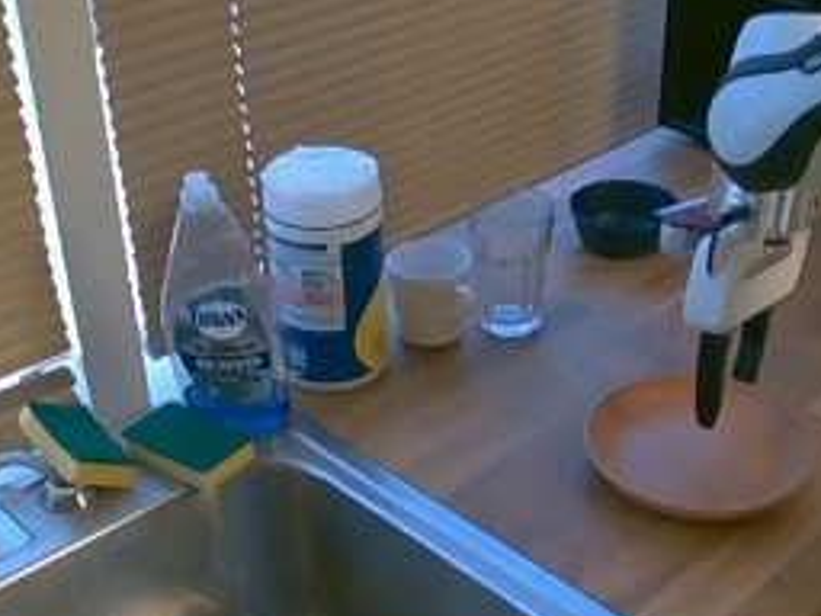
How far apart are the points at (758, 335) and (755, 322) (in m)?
0.01
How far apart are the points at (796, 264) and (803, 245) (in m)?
0.02
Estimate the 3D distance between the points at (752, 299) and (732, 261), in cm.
7.4
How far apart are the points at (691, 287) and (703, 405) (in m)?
0.12
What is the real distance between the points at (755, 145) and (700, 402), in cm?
27.3
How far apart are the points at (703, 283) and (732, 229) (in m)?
0.05
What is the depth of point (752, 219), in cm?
105.5
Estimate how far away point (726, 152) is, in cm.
93.9
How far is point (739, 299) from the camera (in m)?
1.05
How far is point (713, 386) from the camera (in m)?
1.09
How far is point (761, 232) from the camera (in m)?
1.07
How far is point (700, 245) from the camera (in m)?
1.03
